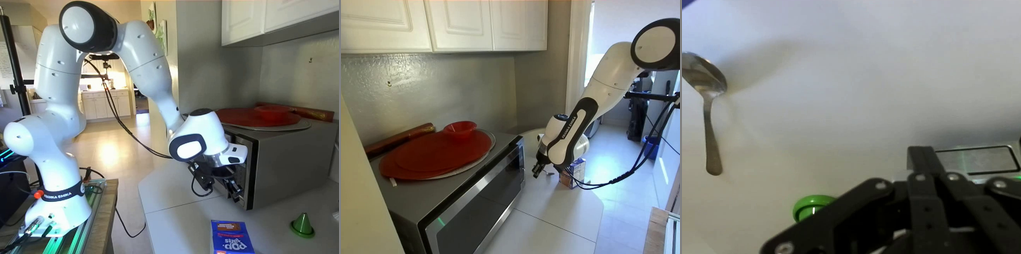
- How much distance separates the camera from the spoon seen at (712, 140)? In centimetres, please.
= 30.4
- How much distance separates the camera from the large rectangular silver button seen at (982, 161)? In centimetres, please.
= 22.3
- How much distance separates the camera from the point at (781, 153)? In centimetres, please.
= 30.9
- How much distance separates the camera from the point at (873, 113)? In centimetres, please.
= 26.2
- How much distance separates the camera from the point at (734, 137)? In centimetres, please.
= 30.0
